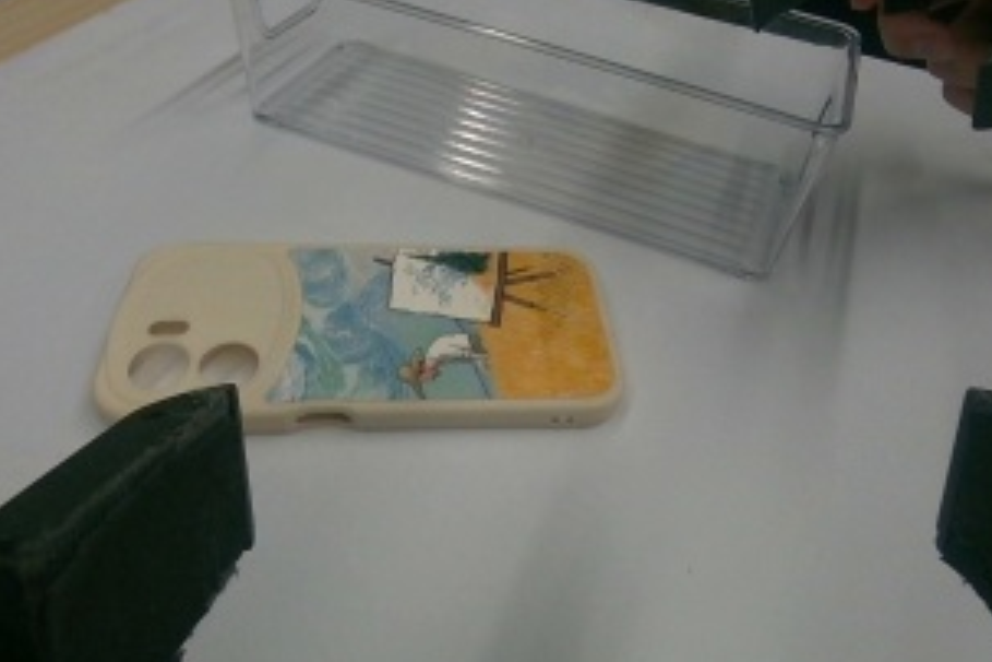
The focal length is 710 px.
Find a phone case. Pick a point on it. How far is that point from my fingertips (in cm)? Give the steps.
Where the fingertips would meet: at (590, 411), depth ~ 11.4 cm
Phone case: at (368, 339), depth ~ 24.6 cm
Ahead = object depth - fingertip depth = 24.6 - 11.4 = 13.2 cm
Right of the fingertips ~ -6.6 cm
Down from the fingertips ~ -1.6 cm
Total distance = sqrt(ahead**2 + right**2 + down**2) = sqrt(13.2**2 + (-6.6)**2 + (-1.6)**2) = 14.8 cm
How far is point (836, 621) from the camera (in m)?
0.211
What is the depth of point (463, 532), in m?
0.214
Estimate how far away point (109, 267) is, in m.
0.266
